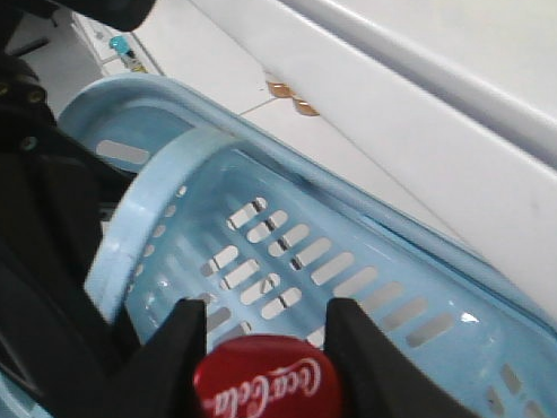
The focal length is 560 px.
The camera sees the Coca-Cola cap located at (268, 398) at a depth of 9.4 centimeters.
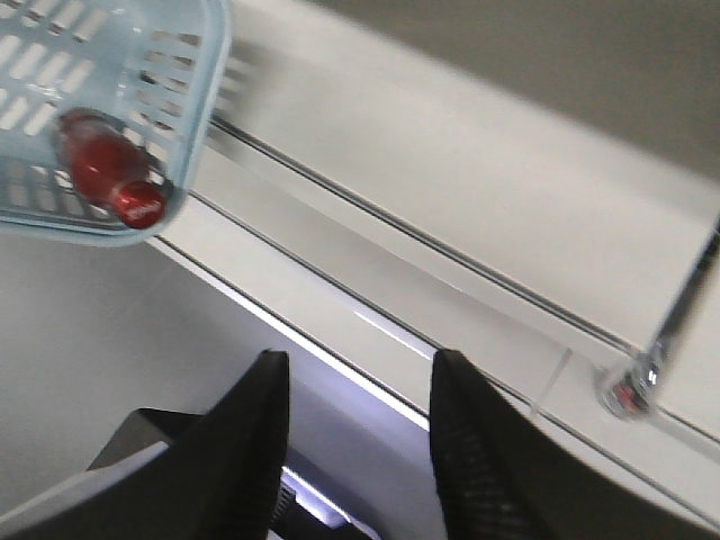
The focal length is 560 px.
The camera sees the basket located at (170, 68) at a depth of 41.4 centimeters.
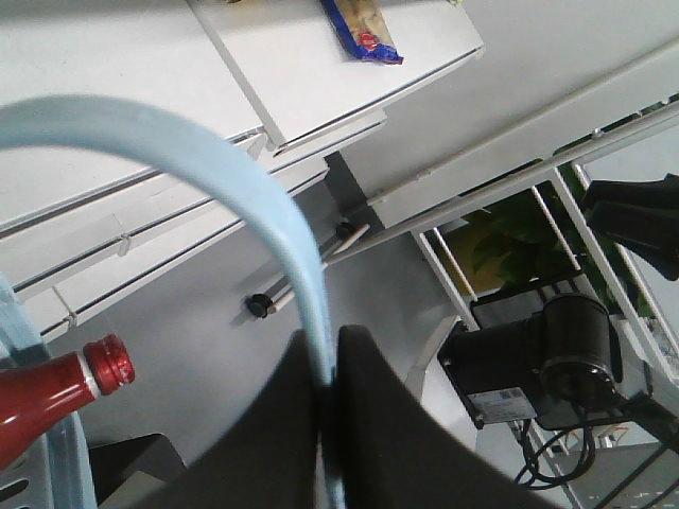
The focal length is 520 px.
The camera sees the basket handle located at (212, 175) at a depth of 8.4 centimeters.
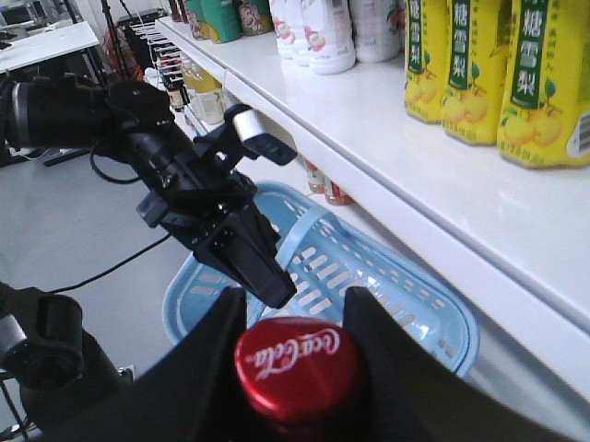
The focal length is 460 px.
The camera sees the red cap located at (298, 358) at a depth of 9.6 centimeters.
